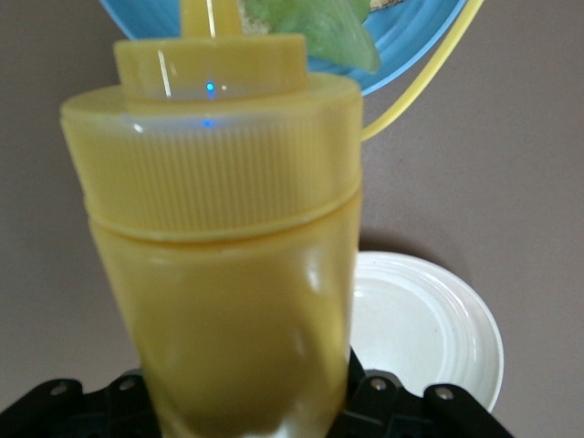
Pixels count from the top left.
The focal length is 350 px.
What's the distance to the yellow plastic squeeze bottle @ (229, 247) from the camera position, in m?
about 0.069 metres
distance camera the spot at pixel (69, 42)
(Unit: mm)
about 192 millimetres
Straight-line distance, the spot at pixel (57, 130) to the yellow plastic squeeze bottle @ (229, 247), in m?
about 0.195 metres
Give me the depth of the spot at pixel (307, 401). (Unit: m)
about 0.091 metres
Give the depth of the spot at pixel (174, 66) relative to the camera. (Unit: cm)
about 7.2 centimetres
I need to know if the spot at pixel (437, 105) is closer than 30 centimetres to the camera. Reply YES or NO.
YES
